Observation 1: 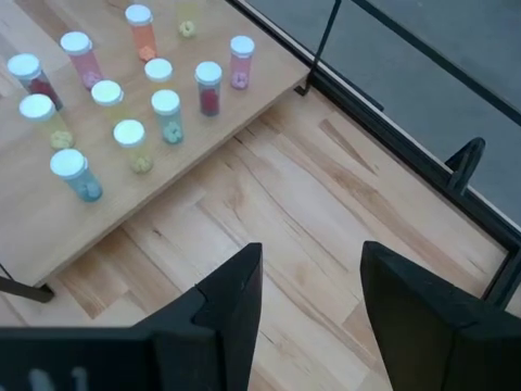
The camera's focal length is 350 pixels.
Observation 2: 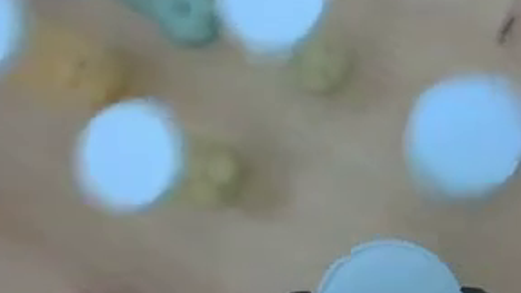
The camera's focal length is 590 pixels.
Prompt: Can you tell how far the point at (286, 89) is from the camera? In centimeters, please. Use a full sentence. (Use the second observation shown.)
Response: The camera sees the point at (286, 89) at a depth of 20.2 centimeters.

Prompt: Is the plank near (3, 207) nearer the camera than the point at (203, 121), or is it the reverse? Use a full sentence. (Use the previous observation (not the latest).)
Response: When the plank near (3, 207) and the point at (203, 121) are compared by distance to the camera, the closer is the plank near (3, 207).

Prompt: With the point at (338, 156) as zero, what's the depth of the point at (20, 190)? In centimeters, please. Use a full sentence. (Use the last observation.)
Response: The depth offset of the point at (20, 190) relative to the point at (338, 156) is 3.2 centimeters.

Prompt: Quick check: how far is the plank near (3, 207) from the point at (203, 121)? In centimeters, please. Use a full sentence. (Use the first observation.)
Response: The distance from the plank near (3, 207) to the point at (203, 121) is 21.5 centimeters.

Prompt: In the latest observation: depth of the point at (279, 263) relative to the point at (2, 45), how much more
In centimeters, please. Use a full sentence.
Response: The front-to-back separation from the point at (2, 45) back to the point at (279, 263) is 3.5 centimeters.

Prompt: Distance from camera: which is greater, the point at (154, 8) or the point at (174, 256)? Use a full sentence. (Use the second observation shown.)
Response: Between the point at (154, 8) and the point at (174, 256), the greater distance from the camera belongs to the point at (174, 256).

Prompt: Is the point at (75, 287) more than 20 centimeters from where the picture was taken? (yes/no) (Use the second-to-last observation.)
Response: Yes.

